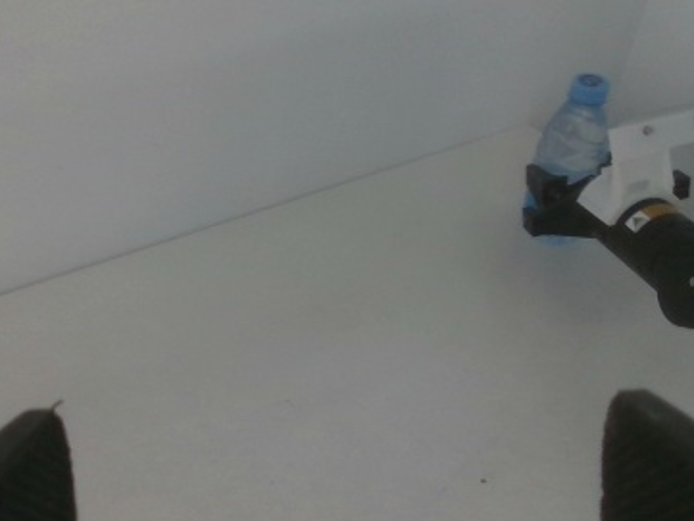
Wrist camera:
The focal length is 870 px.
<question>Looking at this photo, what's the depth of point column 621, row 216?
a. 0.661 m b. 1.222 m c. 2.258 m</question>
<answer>a</answer>
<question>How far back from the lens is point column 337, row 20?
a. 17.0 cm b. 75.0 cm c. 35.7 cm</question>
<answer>b</answer>
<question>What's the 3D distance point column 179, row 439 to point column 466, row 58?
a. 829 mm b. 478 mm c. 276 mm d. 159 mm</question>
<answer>b</answer>
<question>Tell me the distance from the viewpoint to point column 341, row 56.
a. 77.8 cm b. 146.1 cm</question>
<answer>a</answer>
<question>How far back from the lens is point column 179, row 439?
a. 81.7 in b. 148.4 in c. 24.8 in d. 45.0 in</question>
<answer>c</answer>
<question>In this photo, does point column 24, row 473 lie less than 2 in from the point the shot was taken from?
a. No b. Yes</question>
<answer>a</answer>
